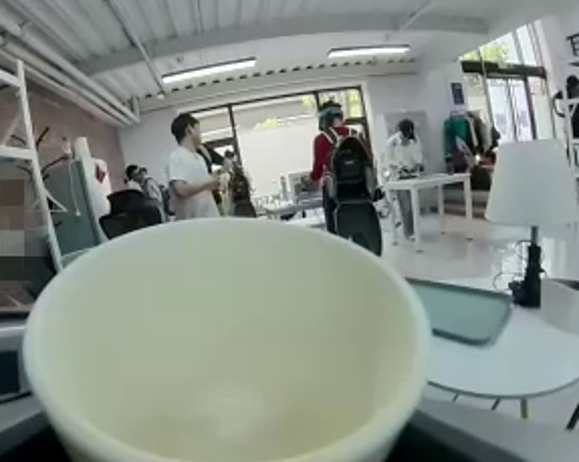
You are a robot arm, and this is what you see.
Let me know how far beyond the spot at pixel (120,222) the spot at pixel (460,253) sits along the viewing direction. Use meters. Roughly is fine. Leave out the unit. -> 1.2
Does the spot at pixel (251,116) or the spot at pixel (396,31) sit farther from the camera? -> spot at pixel (251,116)
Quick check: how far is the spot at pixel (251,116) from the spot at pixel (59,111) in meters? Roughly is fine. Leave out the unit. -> 2.9
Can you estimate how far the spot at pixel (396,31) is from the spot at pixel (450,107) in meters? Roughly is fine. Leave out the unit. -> 2.5
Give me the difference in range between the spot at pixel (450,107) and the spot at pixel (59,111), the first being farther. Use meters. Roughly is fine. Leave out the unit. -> 2.8
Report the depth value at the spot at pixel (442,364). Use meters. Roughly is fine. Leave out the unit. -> 0.5
